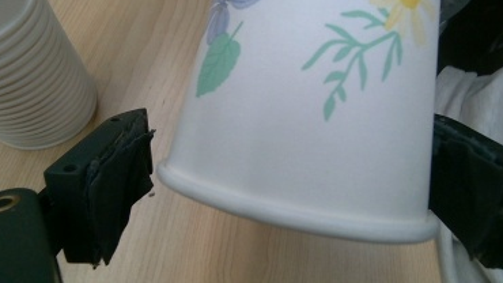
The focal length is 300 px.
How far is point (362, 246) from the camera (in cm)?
19.6
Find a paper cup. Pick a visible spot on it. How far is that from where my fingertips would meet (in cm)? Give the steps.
Where the fingertips would meet: at (269, 139), depth: about 11.4 cm
Paper cup: at (301, 147), depth: about 6.1 cm
Forward = object depth - fingertip depth = 6.1 - 11.4 = -5.3 cm
Right of the fingertips: about 0.2 cm
Down from the fingertips: about -0.2 cm
Total distance = sqrt(forward^2 + right^2 + down^2) = sqrt((-5.3)^2 + 0.2^2 + (-0.2)^2) = 5.3 cm
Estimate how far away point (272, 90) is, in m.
0.062
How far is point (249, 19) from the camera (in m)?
0.066
